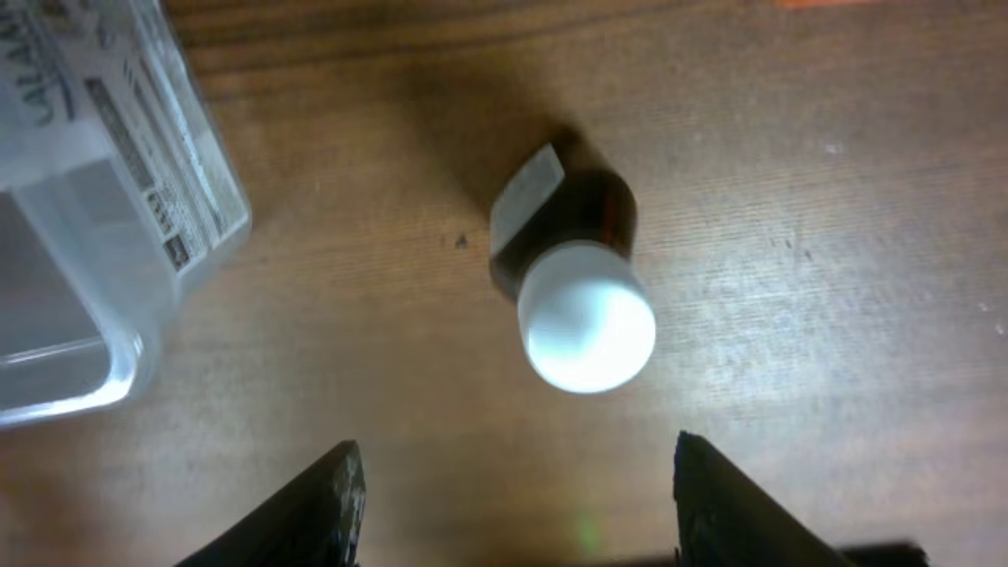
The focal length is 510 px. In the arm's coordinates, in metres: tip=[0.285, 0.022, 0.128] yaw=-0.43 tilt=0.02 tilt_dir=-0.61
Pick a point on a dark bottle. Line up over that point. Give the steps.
Dark bottle: at (564, 207)
Where the gripper would land: (497, 290)
Offset right in the image ≈ 0.019 m
Offset up in the image ≈ 0.032 m
Image right, in the arm's axes = (cos(yaw), sin(yaw)) = (cos(-0.43), sin(-0.43)) = (0.909, -0.417)
Image up, in the arm's axes = (-sin(yaw), cos(yaw)) = (0.417, 0.909)
Move = offset right · image right + offset up · image up = 0.019 · (0.909, -0.417) + 0.032 · (0.417, 0.909) = (0.031, 0.021) m
New position = tip + move = (0.285, 0.022) + (0.031, 0.021) = (0.316, 0.043) m
Length of the move = √(0.031² + 0.021²) = 0.037 m
Lined up already (within 0.02 m)? 0.037 ≥ 0.02, so no
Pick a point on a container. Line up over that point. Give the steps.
Container: at (128, 218)
Where the gripper would land: (497, 290)
Offset right in the image ≈ -0.102 m
Offset up in the image ≈ 0.028 m
Image right, in the arm's axes = (cos(yaw), sin(yaw)) = (cos(-0.43), sin(-0.43)) = (0.909, -0.417)
Image up, in the arm's axes = (-sin(yaw), cos(yaw)) = (0.417, 0.909)
Move = offset right · image right + offset up · image up = -0.102 · (0.909, -0.417) + 0.028 · (0.417, 0.909) = (-0.081, 0.068) m
New position = tip + move = (0.285, 0.022) + (-0.081, 0.068) = (0.204, 0.090) m
Length of the move = √((-0.081)² + 0.068²) = 0.106 m
Lined up already (within 0.02 m)? 0.106 ≥ 0.02, so no
